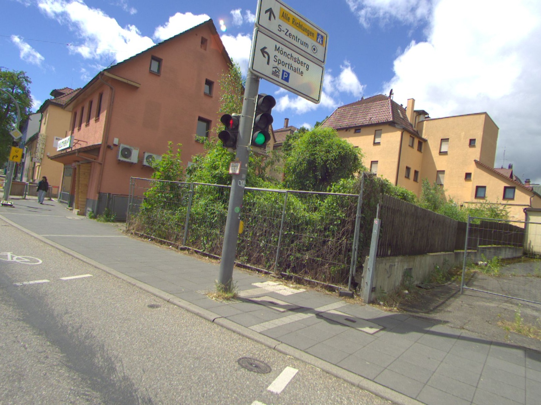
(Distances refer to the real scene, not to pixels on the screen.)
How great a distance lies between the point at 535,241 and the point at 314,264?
21131 millimetres

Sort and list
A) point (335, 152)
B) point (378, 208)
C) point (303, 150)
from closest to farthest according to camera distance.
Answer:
point (378, 208), point (335, 152), point (303, 150)

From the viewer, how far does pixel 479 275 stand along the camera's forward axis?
11.9 meters

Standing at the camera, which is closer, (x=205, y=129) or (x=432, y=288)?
(x=432, y=288)

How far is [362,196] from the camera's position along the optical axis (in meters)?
6.48

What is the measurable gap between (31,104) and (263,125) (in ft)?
163

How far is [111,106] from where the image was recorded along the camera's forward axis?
52.8 ft

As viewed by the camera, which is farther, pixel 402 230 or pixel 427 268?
pixel 427 268

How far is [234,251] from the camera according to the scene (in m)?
5.44

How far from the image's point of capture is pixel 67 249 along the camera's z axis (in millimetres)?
7896

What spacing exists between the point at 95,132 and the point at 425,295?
663 inches

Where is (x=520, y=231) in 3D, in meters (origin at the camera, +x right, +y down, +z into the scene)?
(15.54, 1.74, 20.20)

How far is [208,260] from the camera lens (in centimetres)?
881

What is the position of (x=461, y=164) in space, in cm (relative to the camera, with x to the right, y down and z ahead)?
(1865, -361, 3206)

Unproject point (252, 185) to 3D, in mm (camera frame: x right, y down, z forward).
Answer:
(-524, -473, 9664)

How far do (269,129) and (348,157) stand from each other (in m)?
7.14

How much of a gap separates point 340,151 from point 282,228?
4832 millimetres

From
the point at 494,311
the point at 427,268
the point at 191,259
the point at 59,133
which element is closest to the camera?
the point at 494,311

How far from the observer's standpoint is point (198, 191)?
11.0 meters

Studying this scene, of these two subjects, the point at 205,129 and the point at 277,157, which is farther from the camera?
the point at 205,129

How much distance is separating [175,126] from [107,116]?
338cm

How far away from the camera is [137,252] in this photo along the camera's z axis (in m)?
8.44

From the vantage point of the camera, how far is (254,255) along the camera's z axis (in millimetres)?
8012
